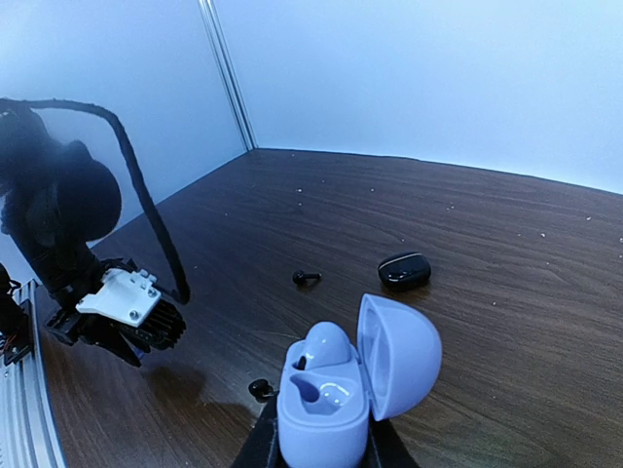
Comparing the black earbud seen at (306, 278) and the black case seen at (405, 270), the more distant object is the black earbud.
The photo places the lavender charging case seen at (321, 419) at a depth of 5.9cm.
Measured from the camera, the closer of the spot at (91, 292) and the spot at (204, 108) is the spot at (91, 292).
